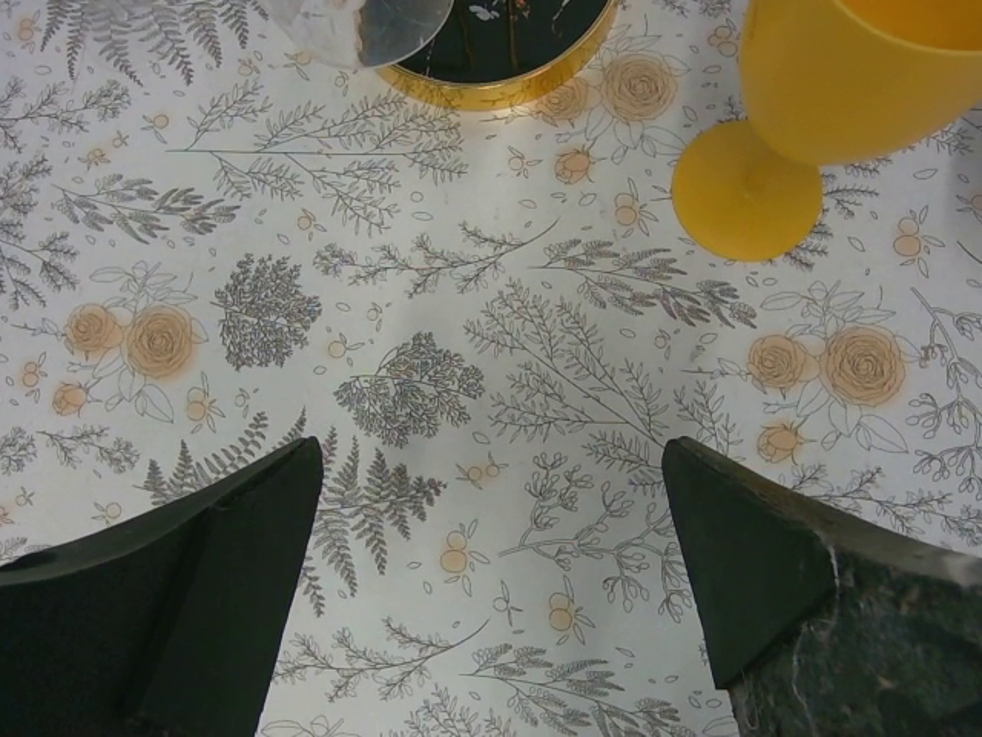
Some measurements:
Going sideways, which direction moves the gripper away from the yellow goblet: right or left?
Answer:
left
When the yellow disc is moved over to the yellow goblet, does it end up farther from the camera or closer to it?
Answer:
closer
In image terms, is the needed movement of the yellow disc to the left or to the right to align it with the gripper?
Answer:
left
